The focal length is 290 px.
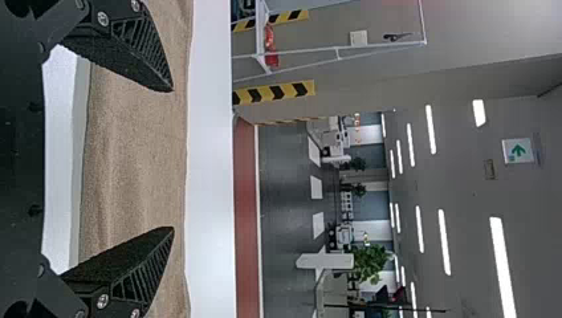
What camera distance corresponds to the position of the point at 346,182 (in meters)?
9.528

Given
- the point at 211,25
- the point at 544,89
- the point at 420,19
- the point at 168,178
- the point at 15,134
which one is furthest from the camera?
the point at 544,89

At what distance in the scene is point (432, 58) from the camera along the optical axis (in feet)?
6.599

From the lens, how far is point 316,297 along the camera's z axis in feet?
19.585

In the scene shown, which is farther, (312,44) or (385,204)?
(385,204)

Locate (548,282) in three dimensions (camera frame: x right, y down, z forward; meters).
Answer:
(2.370, 1.129, 2.584)

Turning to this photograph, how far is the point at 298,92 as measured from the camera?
7.444ft

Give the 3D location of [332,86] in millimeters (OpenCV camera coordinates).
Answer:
(355, -540, 2187)

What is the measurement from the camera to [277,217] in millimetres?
3940

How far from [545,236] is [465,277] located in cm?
252.8

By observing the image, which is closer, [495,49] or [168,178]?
[168,178]

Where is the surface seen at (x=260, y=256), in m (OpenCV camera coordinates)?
(-0.272, 1.082, 3.153)

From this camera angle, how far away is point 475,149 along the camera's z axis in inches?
154.98

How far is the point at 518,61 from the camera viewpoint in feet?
6.198

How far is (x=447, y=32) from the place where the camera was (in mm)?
2014

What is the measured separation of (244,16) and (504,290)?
4.077 meters

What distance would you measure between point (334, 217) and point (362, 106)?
24.064 ft

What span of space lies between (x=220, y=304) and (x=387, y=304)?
6.024 meters

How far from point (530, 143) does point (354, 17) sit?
197.3 cm

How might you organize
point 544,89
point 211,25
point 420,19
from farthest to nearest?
point 544,89 → point 420,19 → point 211,25

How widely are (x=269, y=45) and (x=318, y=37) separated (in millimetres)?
423

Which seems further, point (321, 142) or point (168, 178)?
point (321, 142)

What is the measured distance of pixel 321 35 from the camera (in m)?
2.258
